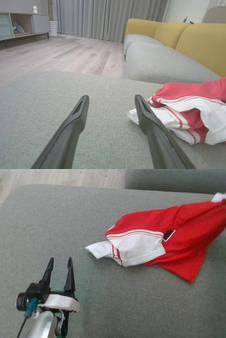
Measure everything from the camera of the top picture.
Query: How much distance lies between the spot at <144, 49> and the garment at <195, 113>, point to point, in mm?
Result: About 922 mm, straight-line.
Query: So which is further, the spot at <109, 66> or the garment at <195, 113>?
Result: The spot at <109, 66>.
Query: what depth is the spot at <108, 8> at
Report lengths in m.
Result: Around 3.126 m.
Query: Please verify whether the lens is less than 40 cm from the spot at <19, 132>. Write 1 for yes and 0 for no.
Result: 1
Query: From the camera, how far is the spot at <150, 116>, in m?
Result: 0.077 m or so.
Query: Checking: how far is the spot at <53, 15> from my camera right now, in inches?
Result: The spot at <53, 15> sits about 109.5 in away.
